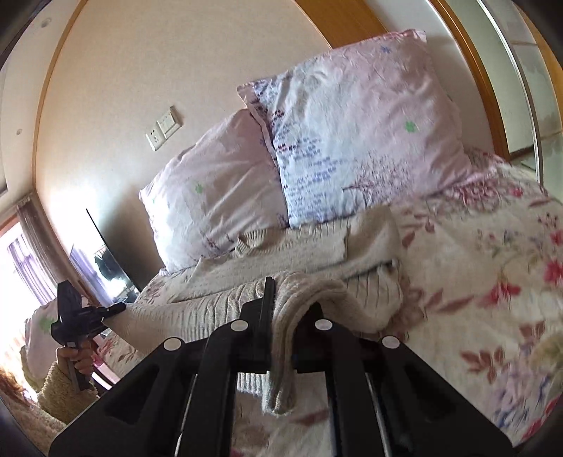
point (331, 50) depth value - 36cm.
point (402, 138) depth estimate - 31cm.
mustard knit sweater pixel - Can't see any mustard knit sweater.
